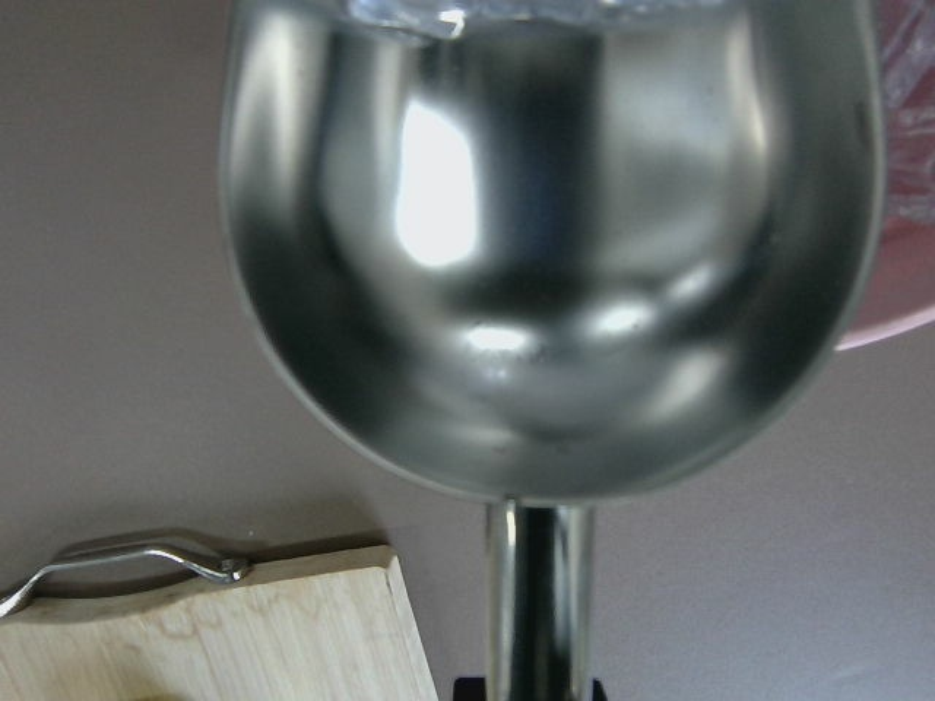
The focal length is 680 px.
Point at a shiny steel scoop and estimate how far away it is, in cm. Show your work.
Location: (550, 259)
Endpoints: (271, 350), (829, 350)
Span in the image = 829 - 271 = 558 px
Real span ~ 10.8 cm
Distance from the camera = focal length * real span / span in the image = 680 * 10.8 / 558 = 13.2 cm
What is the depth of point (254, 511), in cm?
27.6
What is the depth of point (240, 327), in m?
0.254
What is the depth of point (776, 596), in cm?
27.0
